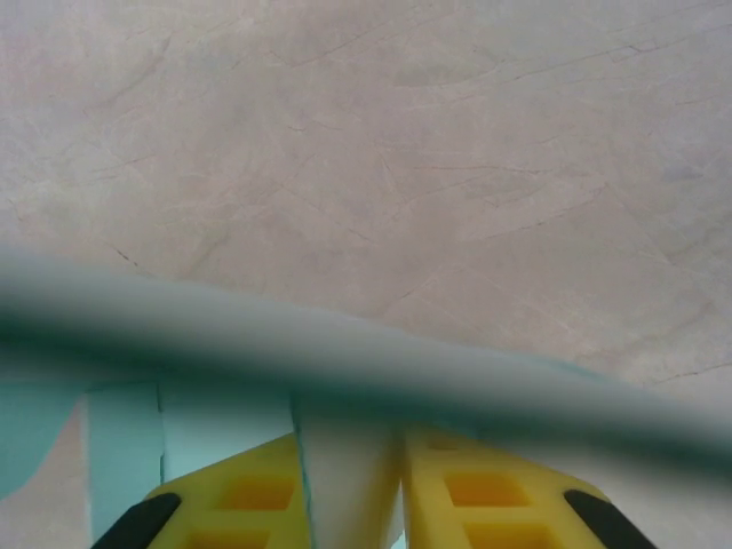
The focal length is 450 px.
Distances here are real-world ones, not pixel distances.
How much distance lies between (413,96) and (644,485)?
0.628 feet

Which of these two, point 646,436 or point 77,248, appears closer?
point 646,436

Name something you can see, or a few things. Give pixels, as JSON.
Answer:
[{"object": "box", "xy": [347, 475]}]

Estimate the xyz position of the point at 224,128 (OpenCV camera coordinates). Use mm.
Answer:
(-76, -83, 251)

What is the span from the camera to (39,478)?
24.3cm

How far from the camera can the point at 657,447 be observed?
0.164 m

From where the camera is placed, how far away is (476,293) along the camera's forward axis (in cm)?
19.4

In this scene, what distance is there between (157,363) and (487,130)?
20.2 cm

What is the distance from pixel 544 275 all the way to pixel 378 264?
73 mm

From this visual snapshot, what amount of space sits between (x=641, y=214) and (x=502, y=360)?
3.20 inches

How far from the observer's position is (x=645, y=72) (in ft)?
0.625

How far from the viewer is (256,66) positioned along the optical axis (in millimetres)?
254

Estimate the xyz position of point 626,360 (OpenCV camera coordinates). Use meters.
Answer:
(0.102, 0.033, 0.172)

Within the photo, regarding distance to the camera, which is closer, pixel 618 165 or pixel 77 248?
pixel 618 165

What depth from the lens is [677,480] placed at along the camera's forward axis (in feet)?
0.524

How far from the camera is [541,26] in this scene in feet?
0.683

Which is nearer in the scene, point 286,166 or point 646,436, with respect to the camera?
point 646,436

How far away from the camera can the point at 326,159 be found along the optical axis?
228 millimetres
